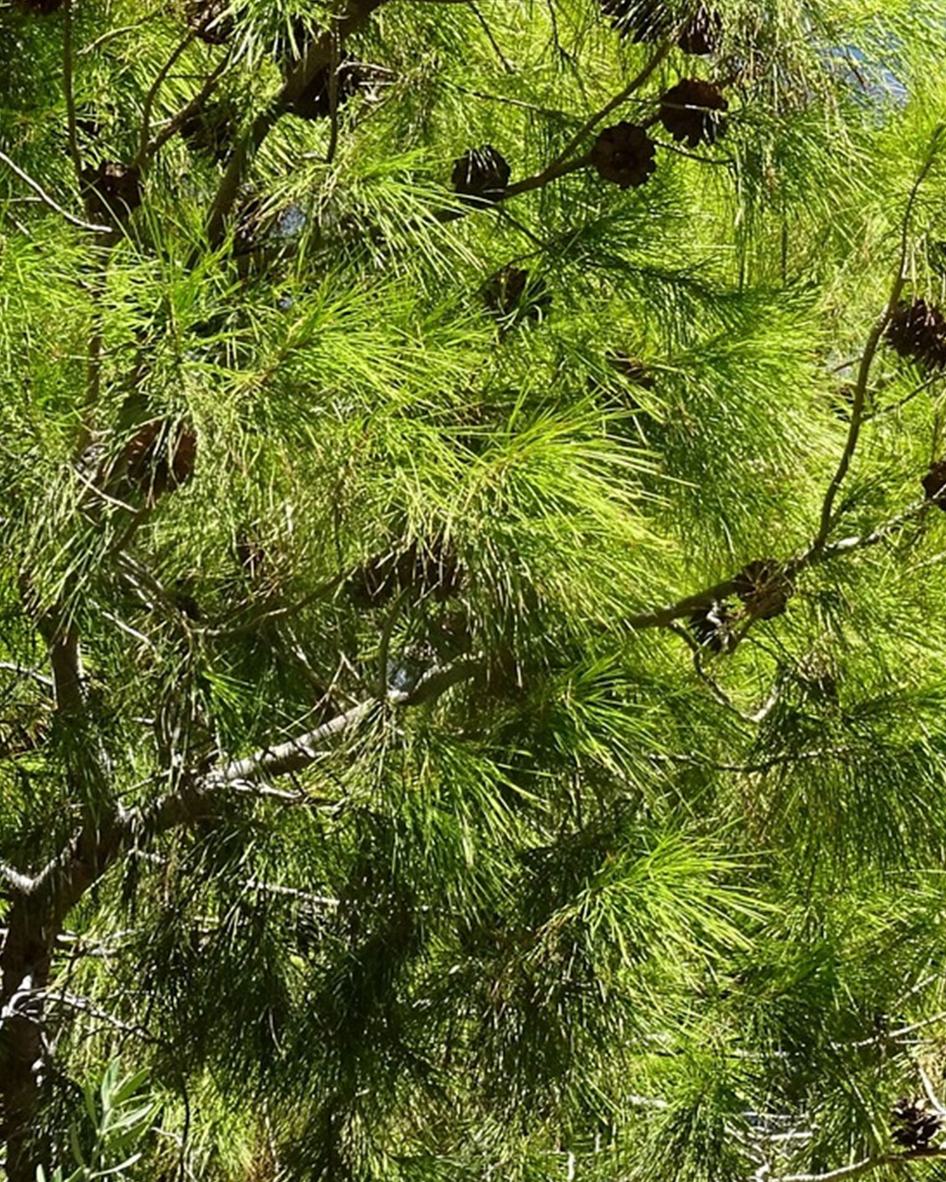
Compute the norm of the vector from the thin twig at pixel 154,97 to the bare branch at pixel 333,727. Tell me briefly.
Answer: 2.1ft or so.
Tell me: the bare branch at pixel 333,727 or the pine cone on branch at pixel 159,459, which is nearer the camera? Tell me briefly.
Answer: Going with the pine cone on branch.
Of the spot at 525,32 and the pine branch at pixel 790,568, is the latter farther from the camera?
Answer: no
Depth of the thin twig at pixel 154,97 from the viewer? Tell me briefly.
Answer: Looks like 8.1ft.
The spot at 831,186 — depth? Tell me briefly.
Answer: The camera is 8.6ft from the spot at 831,186.
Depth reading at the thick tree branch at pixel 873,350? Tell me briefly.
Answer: That's 7.3ft.
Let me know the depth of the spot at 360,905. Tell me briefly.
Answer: 8.0ft.
